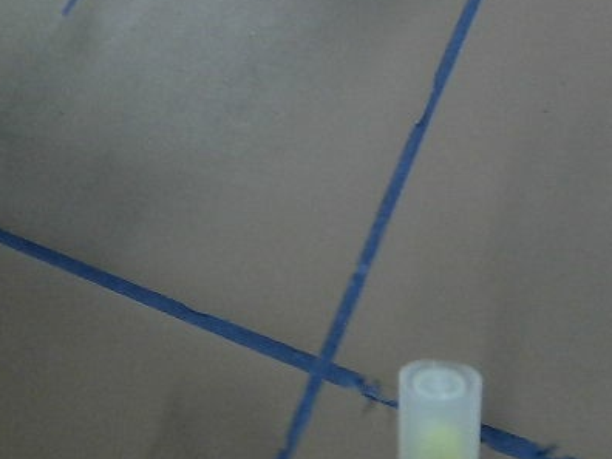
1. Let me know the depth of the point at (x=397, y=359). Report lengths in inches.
The depth is 15 inches.
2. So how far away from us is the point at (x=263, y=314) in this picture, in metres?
0.44 metres from the camera.
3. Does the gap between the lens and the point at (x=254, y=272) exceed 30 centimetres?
Yep
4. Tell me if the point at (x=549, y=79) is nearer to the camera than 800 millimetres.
Yep
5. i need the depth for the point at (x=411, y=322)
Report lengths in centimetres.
Close to 39 centimetres.
